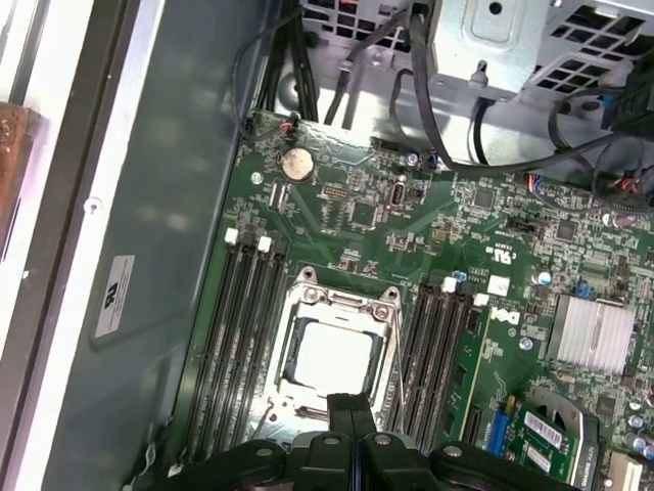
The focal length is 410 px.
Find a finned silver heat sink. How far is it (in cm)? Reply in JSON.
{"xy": [593, 331], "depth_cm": 25.0}
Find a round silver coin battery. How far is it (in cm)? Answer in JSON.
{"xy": [298, 162], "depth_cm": 25.6}
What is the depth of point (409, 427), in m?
0.257
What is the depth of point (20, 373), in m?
0.107
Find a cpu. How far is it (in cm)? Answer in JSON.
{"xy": [329, 361], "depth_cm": 25.1}
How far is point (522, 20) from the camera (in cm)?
18.3
